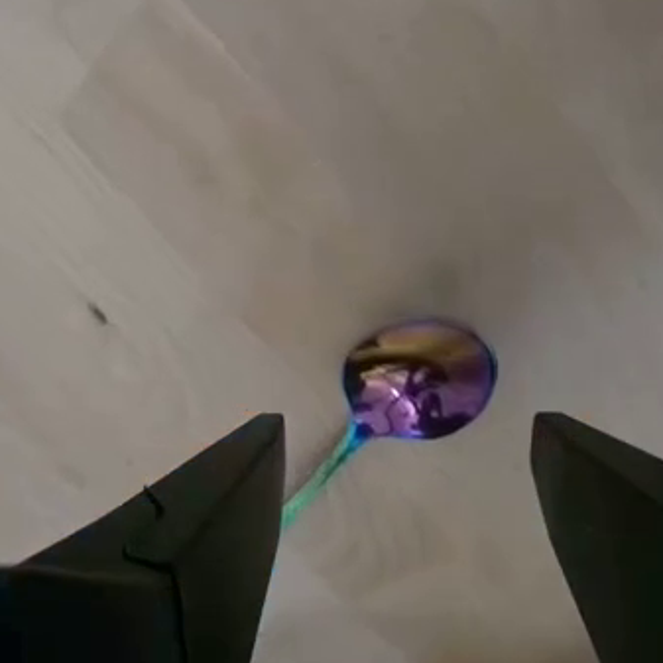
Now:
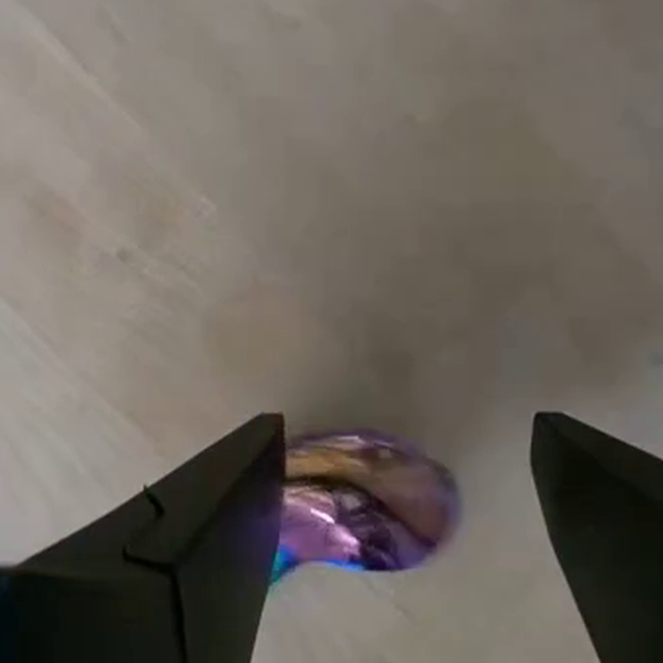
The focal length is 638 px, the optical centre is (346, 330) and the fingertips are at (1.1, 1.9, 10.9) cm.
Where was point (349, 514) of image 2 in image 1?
[414, 386]
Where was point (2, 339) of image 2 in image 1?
[154, 263]
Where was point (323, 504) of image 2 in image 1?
[396, 383]
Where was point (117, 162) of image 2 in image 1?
[252, 127]
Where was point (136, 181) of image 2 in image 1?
[265, 142]
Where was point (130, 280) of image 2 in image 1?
[256, 217]
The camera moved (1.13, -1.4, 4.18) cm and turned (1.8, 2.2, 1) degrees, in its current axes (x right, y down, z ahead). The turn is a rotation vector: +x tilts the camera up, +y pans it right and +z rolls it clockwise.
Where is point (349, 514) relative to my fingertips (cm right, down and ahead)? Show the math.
In image 1: (414, 386)
Lens distortion: small
Corrected for the turn = (414, 386) rotated by (-1.8, -2.2, -1) degrees = (391, 405)
Disparity in y = 405 - 514 = -109 px
Pixels from centre = 405 - 330 = 75 px
Depth = (focal length * move down - pixels from centre * move ahead) / disparity = (638 * (-1.4) - 75 * 4.18) / (-109) = (-893.2 - 313.5) / (-109) = -1206.7 / (-109) = 11.1 cm
Right of the camera = (x - centre x) * depth / focal length = (349 - 346) * 11.1 / 638 = 0.1 cm
Down from the camera = (y - centre y) * depth / focal length = (514 - 330) * 11.1 / 638 = 3.2 cm
From the fingertips = (right, down, depth) - fingertips = (0.1, 3.2, 11.1) - (1.1, 1.9, 10.9) = (-1.0, 1.3, 0.2) cm
Between the fingers? maybe
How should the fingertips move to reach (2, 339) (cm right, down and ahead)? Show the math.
In image 1: (154, 263)
Lens distortion: small
Corrected for the turn = (154, 263) rotated by (-1.8, -2.2, -1) degrees = (127, 286)
Disparity in x = 127 - 2 = 125 px
Pixels from centre = 127 - 346 = -219 px
Depth = (focal length * move right - pixels from centre * move ahead) / disparity = (638 * 1.13 - (-219) * 4.18) / 125 = (720.94 - (-915.42)) / 125 = 1636.36 / 125 = 13.1 cm
Right of the camera = (x - centre x) * depth / focal length = (2 - 346) * 13.1 / 638 = -7.1 cm
Down from the camera = (y - centre y) * depth / focal length = (339 - 330) * 13.1 / 638 = 0.2 cm
From the fingertips = (right, down, depth) - fingertips = (-7.1, 0.2, 13.1) - (1.1, 1.9, 10.9) = (-8.2, -1.7, 2.2) cm
Between the fingers? no
